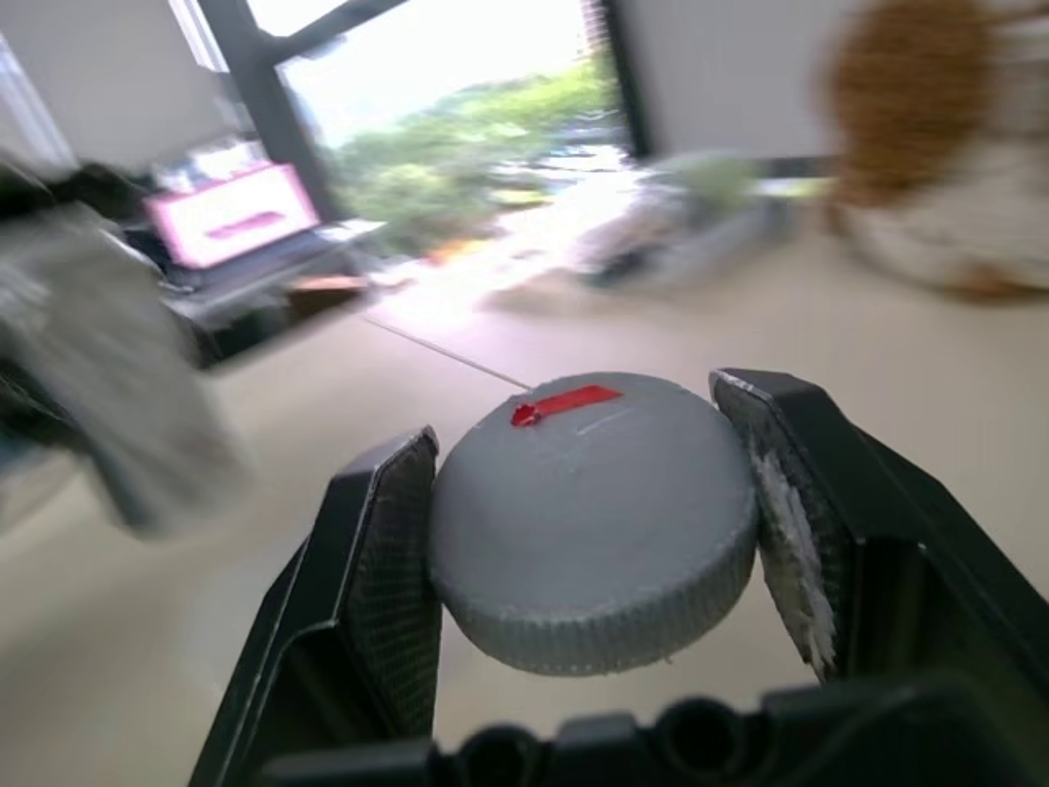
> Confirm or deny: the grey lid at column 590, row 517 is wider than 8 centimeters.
No
